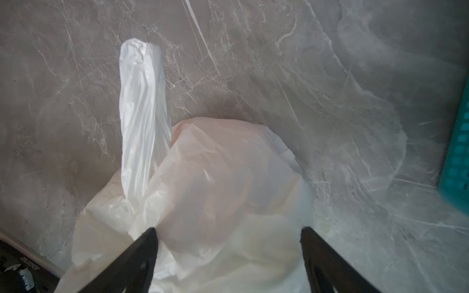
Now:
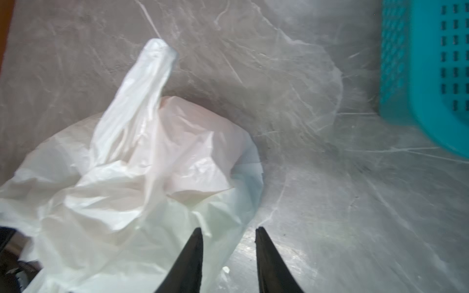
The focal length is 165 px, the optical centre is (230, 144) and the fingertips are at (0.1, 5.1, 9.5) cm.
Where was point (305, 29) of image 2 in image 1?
[378, 81]
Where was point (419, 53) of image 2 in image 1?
out of view
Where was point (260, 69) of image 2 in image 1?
[321, 112]
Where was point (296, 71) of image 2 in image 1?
[360, 125]
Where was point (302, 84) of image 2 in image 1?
[363, 139]
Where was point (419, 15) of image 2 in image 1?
out of view
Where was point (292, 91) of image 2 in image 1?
[352, 144]
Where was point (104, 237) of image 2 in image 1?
out of view
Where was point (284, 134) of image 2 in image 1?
[336, 187]
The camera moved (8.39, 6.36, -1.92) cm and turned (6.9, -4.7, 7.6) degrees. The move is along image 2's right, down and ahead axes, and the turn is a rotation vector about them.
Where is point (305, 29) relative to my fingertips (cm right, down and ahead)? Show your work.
In image 1: (378, 81)
Lens distortion: small
Corrected for the turn = (378, 81) rotated by (-6.9, 4.7, -7.6) degrees = (388, 79)
Disparity in x = 388 - 305 = 83 px
Pixels from centre = 388 - 230 = 158 px
Depth = (focal length * move right - pixels from centre * move ahead) / disparity = (165 * 8.39 - 158 * (-1.92)) / 83 = (1384.35 - (-303.36)) / 83 = 1687.71 / 83 = 20.3 cm
Right of the camera ≈ 9.3 cm
Down from the camera ≈ -13.2 cm
Offset = (right, down, depth) - fingertips = (9.3, -13.2, 20.3) - (0.1, 5.1, 9.5) = (9.2, -18.3, 10.8) cm
Between the fingers? no
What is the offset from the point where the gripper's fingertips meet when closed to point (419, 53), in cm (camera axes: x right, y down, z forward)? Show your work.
In image 1: out of view, so can't triangulate
Estimated depth ≈ 8.9 cm
Right of the camera ≈ 10.4 cm
Down from the camera ≈ -4.6 cm
Offset = (right, down, depth) - fingertips = (10.4, -4.6, 8.9) - (0.1, 5.1, 9.5) = (10.3, -9.7, -0.6) cm
Between the fingers? no
